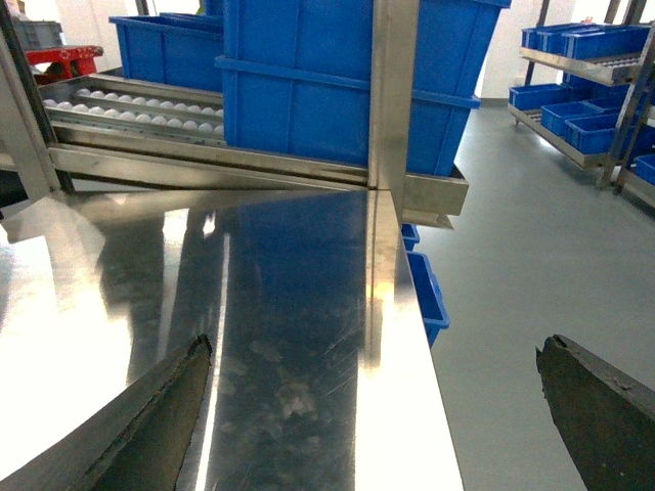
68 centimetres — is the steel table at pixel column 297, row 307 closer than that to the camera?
Yes

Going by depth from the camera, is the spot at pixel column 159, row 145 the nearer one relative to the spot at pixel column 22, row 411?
No

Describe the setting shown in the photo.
It looks like a warehouse or workshop with a shiny metal table, metal racks, blue bins and a grey floor.

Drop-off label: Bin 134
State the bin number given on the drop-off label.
Bin 134

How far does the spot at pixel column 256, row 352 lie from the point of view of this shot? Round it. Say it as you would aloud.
Thirty-nine centimetres

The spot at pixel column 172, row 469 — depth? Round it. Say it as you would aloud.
Nine centimetres

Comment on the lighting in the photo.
Bright, with strong glare and reflections

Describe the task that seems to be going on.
No clear task is under way, as the open gripper is holding nothing.

